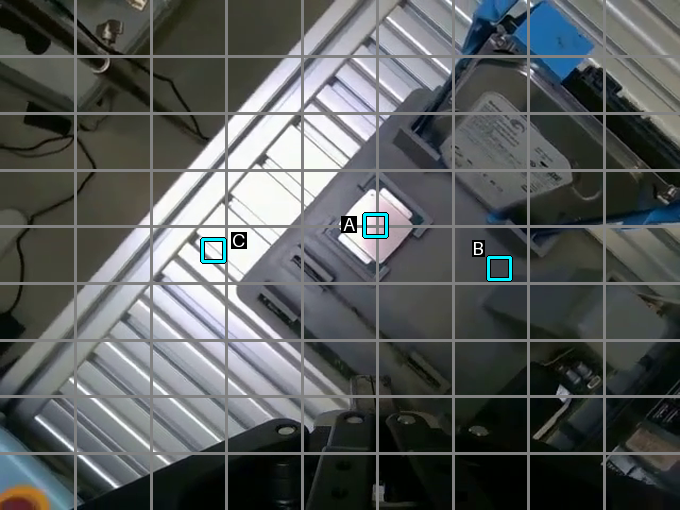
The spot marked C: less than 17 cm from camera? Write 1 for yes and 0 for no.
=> 0
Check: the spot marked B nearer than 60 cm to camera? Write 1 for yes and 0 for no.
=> 1
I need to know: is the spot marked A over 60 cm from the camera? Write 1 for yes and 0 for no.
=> 0
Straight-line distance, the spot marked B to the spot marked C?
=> 21.5 cm
